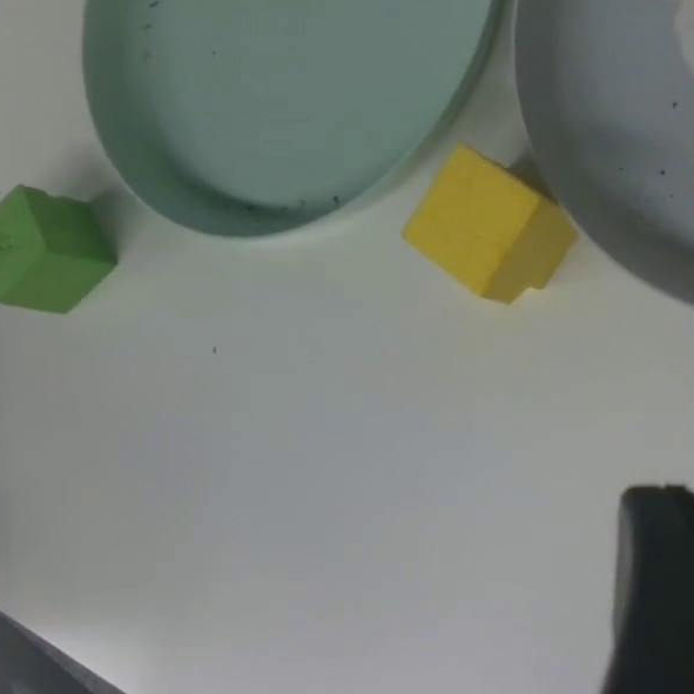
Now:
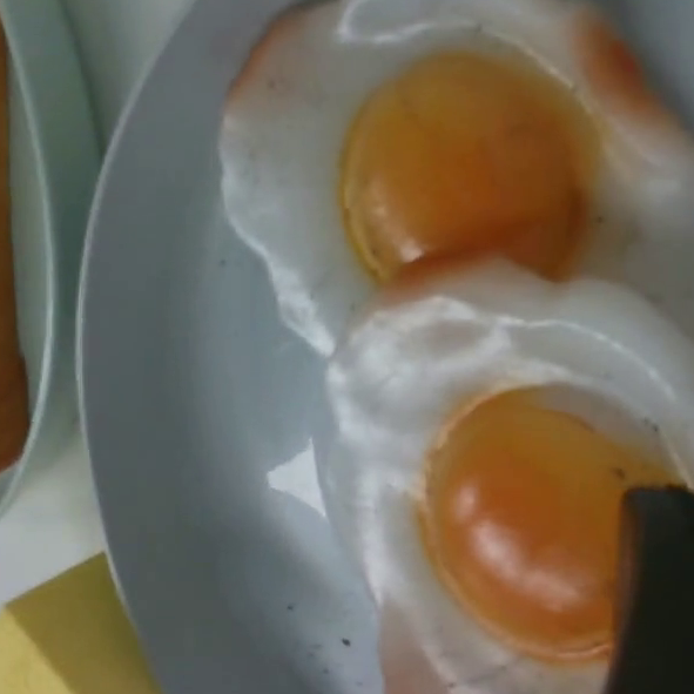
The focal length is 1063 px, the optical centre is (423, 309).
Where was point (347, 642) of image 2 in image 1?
[663, 172]
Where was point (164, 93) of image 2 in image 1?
out of view
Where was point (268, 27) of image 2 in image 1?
out of view
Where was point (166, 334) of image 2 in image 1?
[551, 9]
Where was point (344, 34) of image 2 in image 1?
out of view
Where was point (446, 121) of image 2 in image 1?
out of view
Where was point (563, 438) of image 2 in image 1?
out of view
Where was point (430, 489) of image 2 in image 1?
out of view
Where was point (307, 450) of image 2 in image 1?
[640, 60]
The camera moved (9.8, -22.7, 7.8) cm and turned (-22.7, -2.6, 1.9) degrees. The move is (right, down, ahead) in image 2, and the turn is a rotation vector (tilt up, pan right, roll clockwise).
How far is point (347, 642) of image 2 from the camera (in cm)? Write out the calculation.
In image 1: (663, 172)
Lens distortion: small
Corrected for the turn = (663, 172) rotated by (22.7, 2.6, -1.9) degrees = (741, -322)
Shift in y = -322 - 642 = -964 px
Pixels from centre = -322 - 309 = -631 px
Depth = (focal length · move down - pixels from centre · move ahead) / shift = (1063 · (-22.7) - (-631) · 7.8) / (-964) = (-24130.1 - (-4921.8)) / (-964) = -19208.3 / (-964) = 19.9 cm
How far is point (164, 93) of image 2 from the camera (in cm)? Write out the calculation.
In image 1: out of view, so can't triangulate
Depth by eye ≈ 17.2 cm
